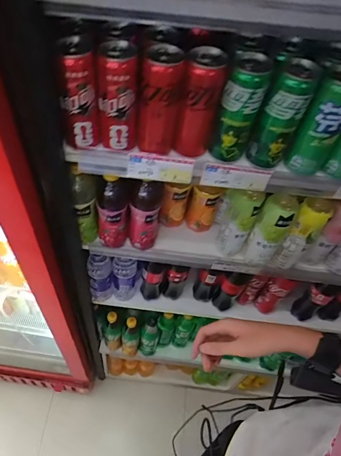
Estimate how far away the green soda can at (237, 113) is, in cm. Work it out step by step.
Endpoints: (260, 52), (219, 161)
Actual span ~ 17.0 cm
Span in the image = sqrt((260 - 219)**2 + (161 - 52)**2) = 116 px
Focal length ~ 350 px
Depth = focal length * actual span / span in the image = 350 * 17.0 / 116 = 51.3 cm
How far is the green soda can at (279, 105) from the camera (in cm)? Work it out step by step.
Endpoints: (308, 59), (256, 166)
Actual span ~ 17.4 cm
Span in the image = sqrt((308 - 256)**2 + (166 - 59)**2) = 119 px
Depth = focal length * actual span / span in the image = 350 * 17.4 / 119 = 51.2 cm
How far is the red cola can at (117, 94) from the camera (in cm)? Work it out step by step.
Endpoints: (117, 38), (117, 151)
Actual span ~ 16.6 cm
Span in the image = 151 - 38 = 113 px
Depth = focal length * actual span / span in the image = 350 * 16.6 / 113 = 51.4 cm
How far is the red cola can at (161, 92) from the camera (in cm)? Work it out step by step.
Endpoints: (167, 43), (149, 153)
Actual span ~ 16.4 cm
Span in the image = sqrt((167 - 149)**2 + (153 - 43)**2) = 111 px
Depth = focal length * actual span / span in the image = 350 * 16.4 / 111 = 51.7 cm
